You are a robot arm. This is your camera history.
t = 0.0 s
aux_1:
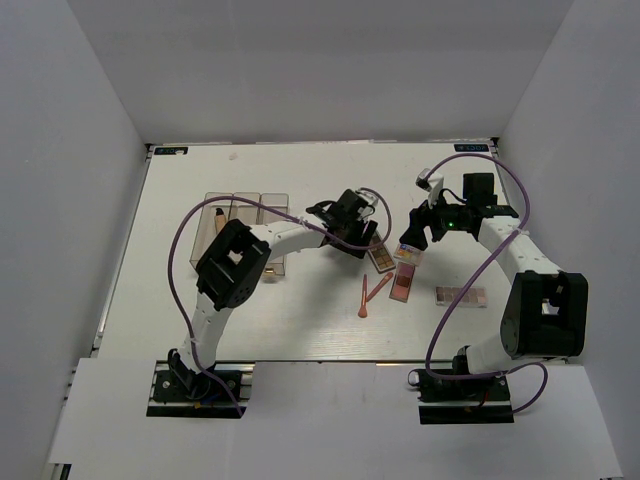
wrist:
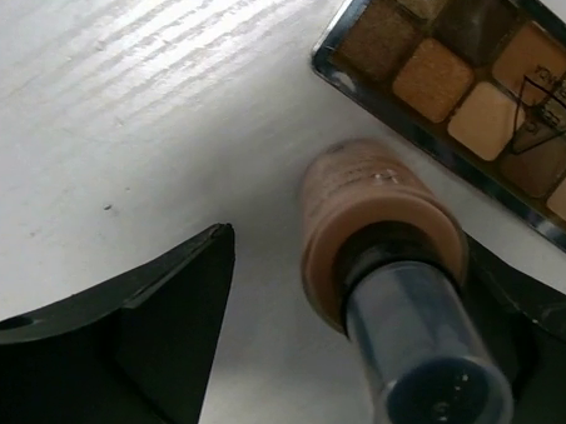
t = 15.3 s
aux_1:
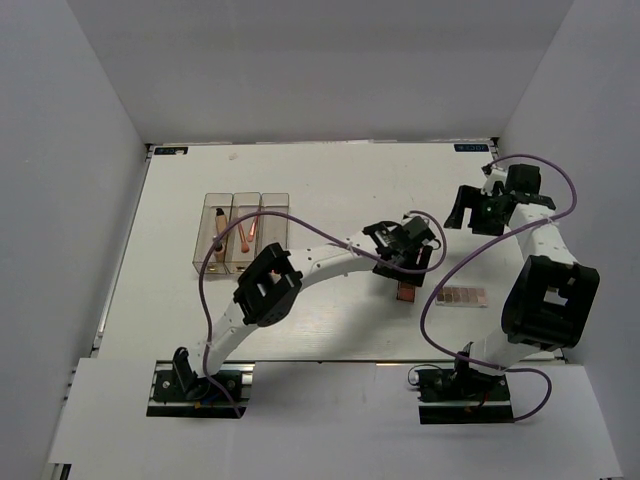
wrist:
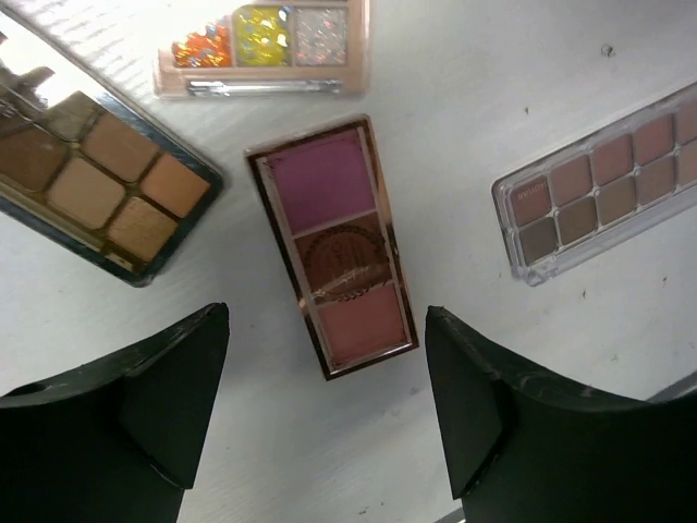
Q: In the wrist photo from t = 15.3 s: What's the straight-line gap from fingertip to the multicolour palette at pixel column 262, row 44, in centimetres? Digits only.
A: 9.1
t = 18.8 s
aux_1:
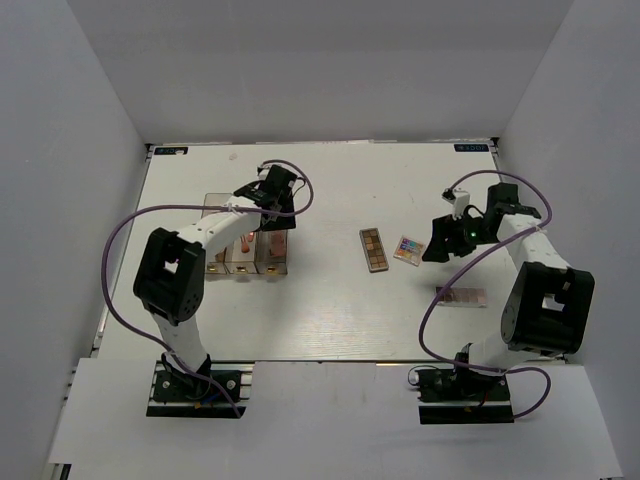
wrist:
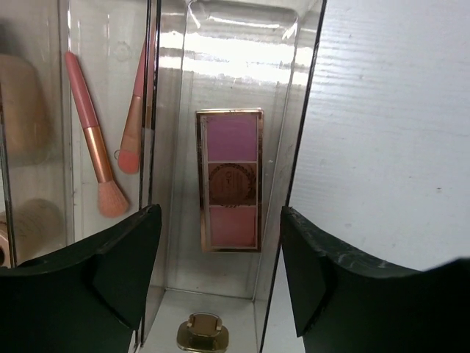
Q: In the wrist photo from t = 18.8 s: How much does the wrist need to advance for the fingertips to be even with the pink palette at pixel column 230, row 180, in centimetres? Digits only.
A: 5.1
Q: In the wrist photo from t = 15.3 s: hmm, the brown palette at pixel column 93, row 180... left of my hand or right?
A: left
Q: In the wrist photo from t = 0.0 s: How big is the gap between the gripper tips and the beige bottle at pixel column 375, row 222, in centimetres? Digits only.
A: 5.2
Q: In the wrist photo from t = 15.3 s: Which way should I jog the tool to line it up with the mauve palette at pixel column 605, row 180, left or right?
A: right
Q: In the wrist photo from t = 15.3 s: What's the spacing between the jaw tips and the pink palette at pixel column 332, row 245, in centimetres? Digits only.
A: 3.2
